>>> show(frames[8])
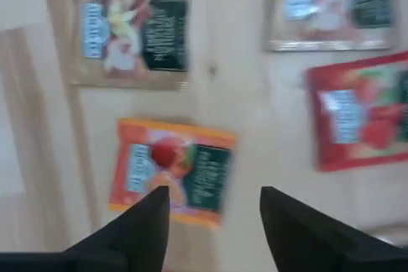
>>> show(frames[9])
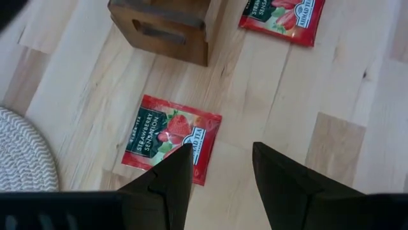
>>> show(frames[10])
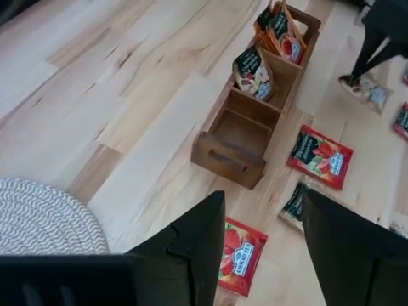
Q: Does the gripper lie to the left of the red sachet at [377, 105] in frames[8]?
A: yes
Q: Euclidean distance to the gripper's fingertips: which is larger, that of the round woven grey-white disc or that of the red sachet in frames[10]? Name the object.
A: round woven grey-white disc
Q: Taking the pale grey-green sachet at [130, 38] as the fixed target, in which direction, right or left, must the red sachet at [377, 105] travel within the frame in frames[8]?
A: left
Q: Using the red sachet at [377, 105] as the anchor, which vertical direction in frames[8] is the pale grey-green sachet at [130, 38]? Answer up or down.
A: up
